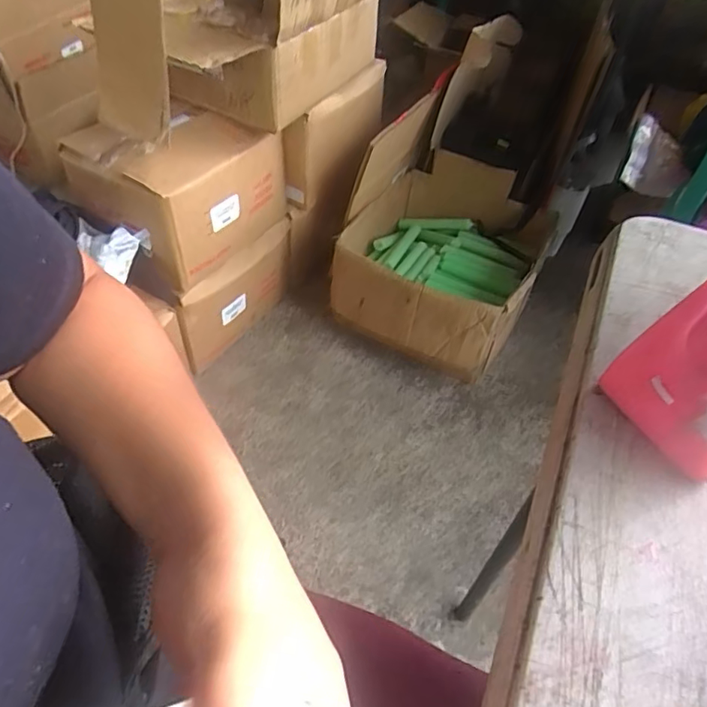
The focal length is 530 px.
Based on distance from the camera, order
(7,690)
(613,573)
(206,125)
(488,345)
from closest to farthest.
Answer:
(7,690) < (613,573) < (206,125) < (488,345)

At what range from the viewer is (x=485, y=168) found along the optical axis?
1.314 metres

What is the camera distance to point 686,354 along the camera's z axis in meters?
0.263

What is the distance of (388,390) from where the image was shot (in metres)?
1.226

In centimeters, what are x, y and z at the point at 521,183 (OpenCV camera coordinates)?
(43.2, -43.6, 136.9)

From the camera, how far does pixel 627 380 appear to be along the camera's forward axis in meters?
0.300

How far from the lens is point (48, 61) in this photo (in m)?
1.531

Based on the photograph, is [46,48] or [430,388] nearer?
[430,388]

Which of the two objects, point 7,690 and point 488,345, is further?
point 488,345

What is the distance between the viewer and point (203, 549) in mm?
203

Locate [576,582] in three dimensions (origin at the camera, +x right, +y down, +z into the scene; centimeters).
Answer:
(10.3, 10.5, 24.6)

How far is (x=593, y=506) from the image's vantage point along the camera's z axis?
10.62 inches

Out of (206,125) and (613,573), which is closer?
(613,573)

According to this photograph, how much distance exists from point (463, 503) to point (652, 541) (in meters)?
0.821

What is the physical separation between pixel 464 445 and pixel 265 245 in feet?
2.062

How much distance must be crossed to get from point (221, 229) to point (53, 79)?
3.245ft

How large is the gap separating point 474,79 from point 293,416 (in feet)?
2.993

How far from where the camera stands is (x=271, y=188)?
1136mm

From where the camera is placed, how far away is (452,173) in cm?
135.7

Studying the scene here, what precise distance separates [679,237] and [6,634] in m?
0.494

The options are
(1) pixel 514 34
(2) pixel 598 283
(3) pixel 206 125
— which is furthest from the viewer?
(1) pixel 514 34

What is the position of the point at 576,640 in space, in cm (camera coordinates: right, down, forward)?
(9.6, 12.4, 23.0)

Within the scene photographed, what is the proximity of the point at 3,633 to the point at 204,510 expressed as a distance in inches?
2.90
